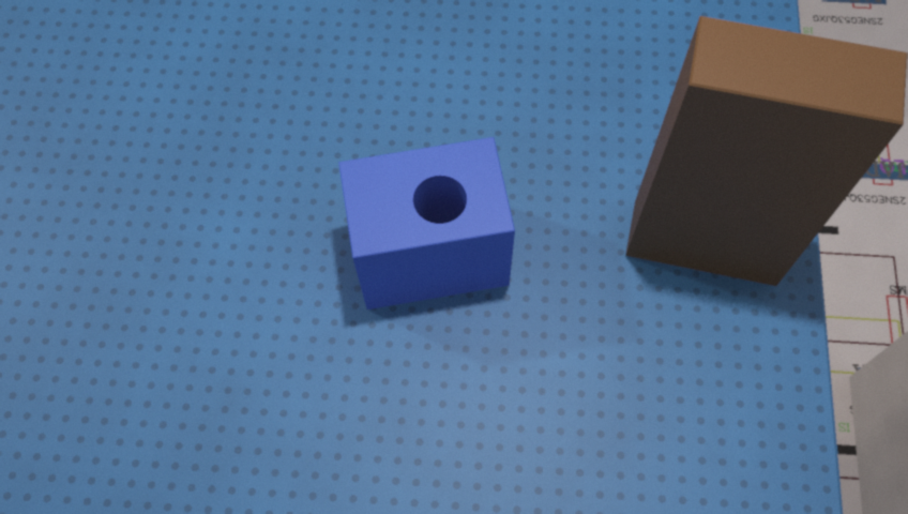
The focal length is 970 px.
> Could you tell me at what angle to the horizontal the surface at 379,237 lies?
Approx. 0 deg
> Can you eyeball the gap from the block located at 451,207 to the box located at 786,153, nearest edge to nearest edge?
Approx. 63 millimetres
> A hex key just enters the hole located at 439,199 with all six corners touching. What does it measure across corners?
Approx. 25 millimetres
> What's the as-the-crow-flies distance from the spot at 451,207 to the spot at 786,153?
Approx. 164 millimetres
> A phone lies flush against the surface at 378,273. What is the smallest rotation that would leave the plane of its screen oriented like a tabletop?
Approx. 90 deg
